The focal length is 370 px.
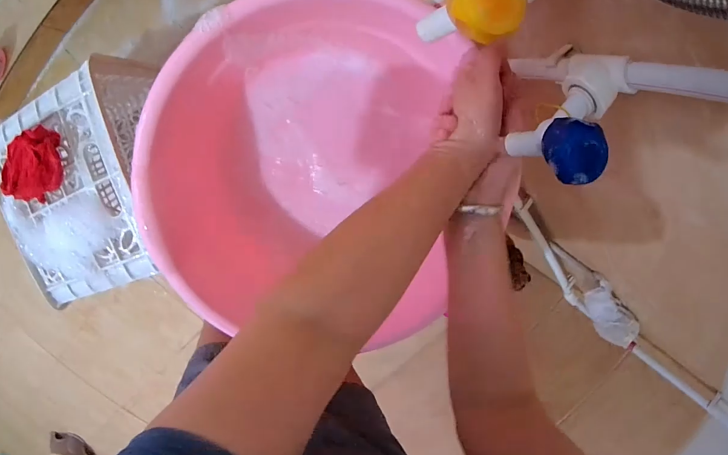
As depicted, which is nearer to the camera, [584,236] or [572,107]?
[572,107]

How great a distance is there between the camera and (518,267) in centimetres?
82.4

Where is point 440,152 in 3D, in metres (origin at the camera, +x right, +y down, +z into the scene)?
(0.060, -0.058, 0.282)

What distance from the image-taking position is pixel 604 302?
0.653 meters

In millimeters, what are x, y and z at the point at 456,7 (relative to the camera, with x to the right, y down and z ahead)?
(46, -106, 154)

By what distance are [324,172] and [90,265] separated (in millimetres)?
378

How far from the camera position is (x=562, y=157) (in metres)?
0.201

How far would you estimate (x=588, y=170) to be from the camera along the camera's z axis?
193mm

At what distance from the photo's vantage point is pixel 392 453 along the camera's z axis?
1.455 ft

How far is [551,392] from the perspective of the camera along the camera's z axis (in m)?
1.095

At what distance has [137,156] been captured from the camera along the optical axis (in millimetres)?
292

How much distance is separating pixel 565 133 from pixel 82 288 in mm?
641

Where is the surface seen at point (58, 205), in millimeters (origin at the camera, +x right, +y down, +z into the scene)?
(-441, -20, 403)

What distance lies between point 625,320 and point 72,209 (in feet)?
3.336

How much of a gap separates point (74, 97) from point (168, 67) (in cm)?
24.1

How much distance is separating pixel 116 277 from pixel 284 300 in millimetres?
413

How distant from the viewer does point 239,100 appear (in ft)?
1.391

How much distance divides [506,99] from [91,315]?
1304 millimetres

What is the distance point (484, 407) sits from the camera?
0.276m
